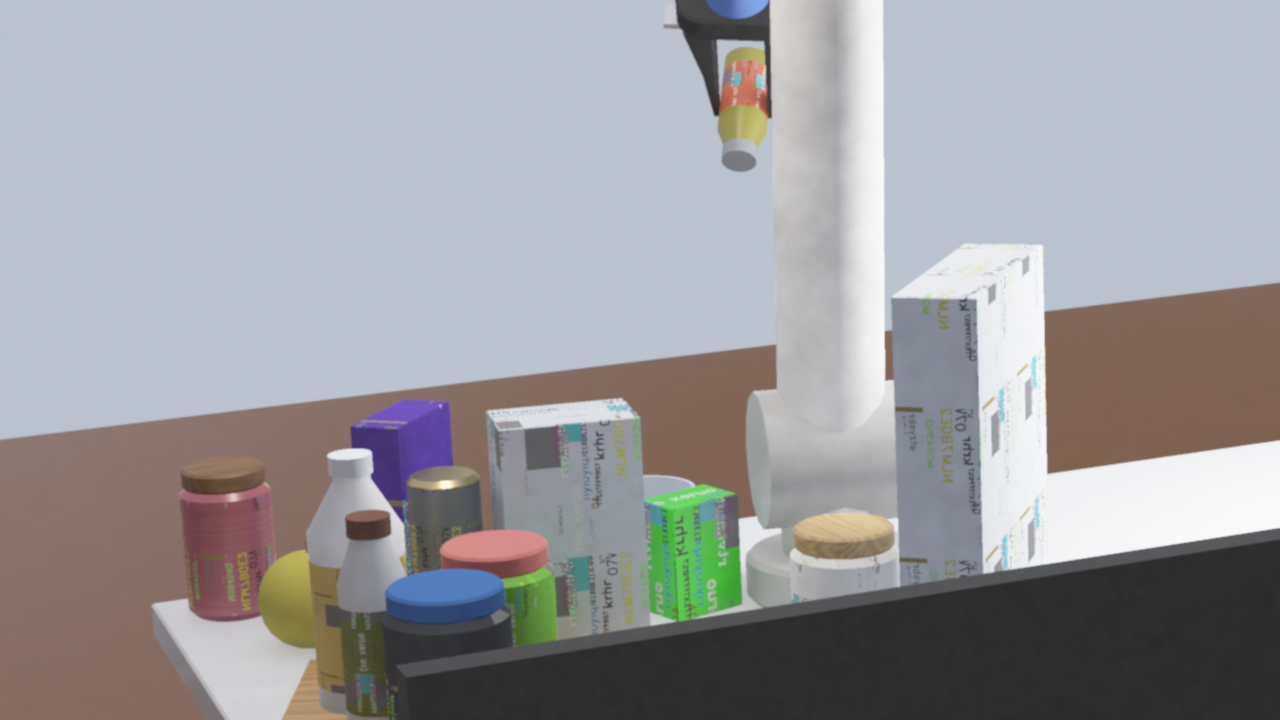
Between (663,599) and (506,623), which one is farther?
(663,599)

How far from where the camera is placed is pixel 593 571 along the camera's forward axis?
1.93m

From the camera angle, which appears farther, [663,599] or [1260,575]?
[663,599]

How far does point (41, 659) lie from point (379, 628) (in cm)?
294.5

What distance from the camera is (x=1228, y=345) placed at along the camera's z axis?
656.6 cm

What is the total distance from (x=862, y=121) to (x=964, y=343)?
30.2 cm

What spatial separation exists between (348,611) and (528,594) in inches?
4.74

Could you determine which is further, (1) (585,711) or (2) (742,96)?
(2) (742,96)

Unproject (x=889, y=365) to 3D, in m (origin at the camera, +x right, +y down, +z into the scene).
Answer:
(0.605, 0.013, 6.534)

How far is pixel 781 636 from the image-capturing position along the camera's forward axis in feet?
4.39

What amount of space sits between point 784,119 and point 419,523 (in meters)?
0.39

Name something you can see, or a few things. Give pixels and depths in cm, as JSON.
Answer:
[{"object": "jar", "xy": [226, 536], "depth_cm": 205.2}]

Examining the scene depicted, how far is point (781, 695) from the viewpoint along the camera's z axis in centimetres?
134.6

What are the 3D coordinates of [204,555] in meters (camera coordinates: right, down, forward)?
(-0.333, 0.149, 2.058)

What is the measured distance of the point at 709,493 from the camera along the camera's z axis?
6.681 feet

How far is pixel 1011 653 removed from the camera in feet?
4.55

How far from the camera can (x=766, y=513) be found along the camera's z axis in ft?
6.63

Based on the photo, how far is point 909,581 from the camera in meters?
1.73
